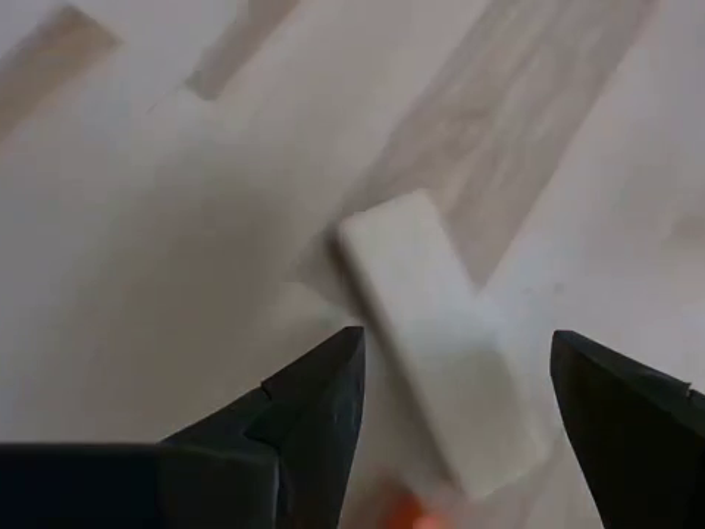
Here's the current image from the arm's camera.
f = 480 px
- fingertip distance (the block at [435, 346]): 2.2 cm
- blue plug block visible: no
